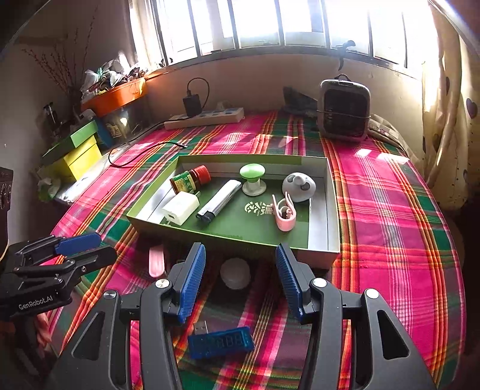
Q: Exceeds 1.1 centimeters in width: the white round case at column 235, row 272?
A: yep
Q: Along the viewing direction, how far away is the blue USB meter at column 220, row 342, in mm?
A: 115
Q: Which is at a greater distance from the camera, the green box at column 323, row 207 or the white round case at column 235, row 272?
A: green box
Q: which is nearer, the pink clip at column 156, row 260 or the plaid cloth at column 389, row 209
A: pink clip
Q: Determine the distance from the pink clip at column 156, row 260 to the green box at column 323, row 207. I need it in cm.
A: 20.4
